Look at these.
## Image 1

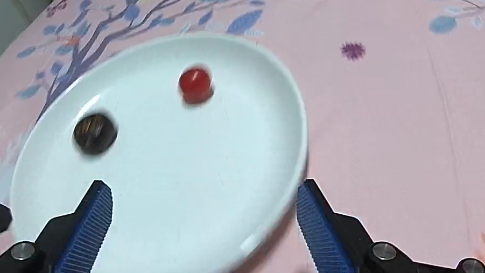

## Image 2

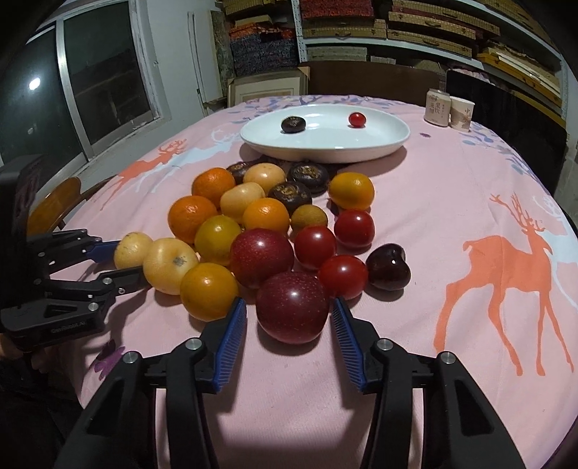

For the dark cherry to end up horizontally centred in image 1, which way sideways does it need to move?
right
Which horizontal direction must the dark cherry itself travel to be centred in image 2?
left
